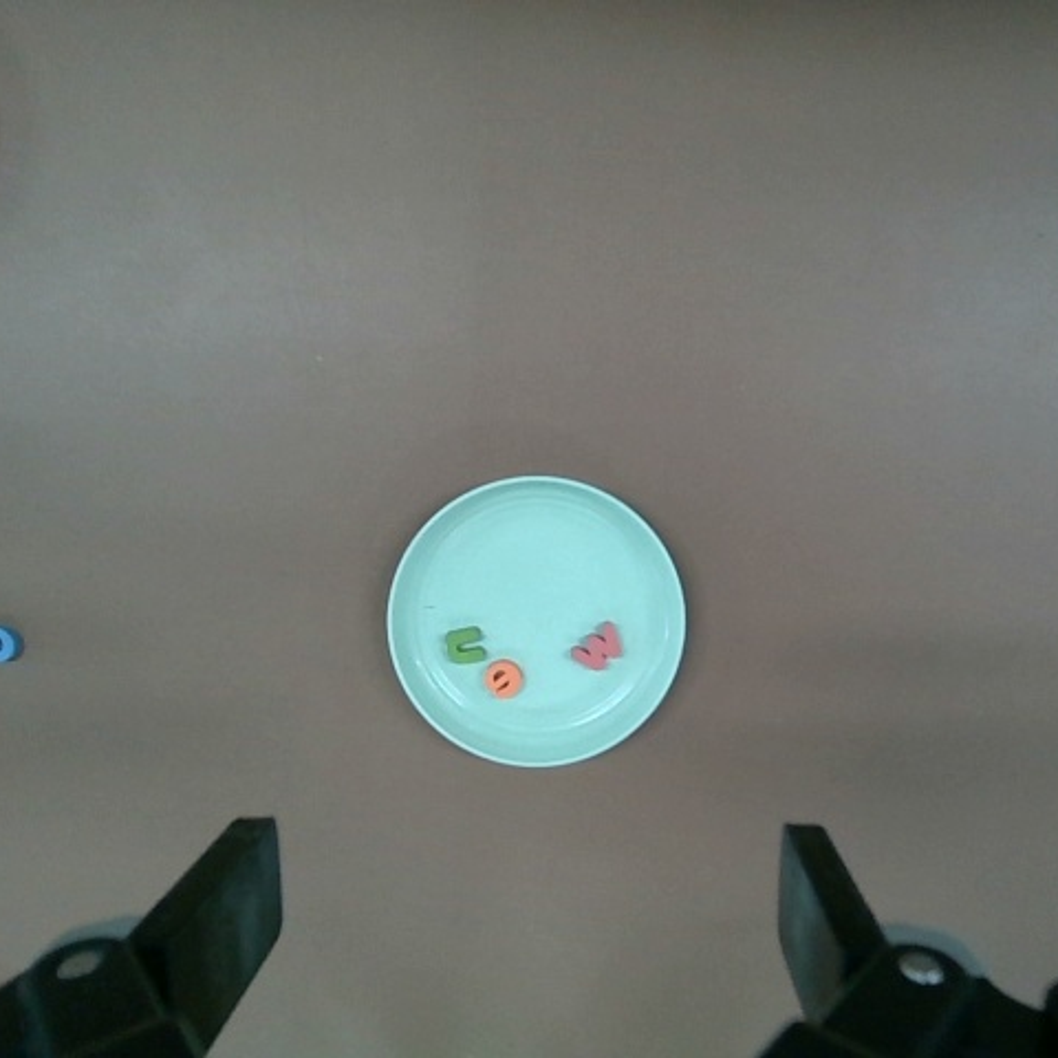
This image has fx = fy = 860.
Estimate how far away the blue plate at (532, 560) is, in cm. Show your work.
Actual size ≈ 19.9 cm
Edge pixels: (389, 621), (684, 621)
Size in the image = 684 - 389 = 295 px
Distance = focal length × actual size / size in the image = 860 × 19.9 / 295 = 58.0 cm
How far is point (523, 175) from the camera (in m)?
0.555
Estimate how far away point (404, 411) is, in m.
0.575
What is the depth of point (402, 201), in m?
0.555
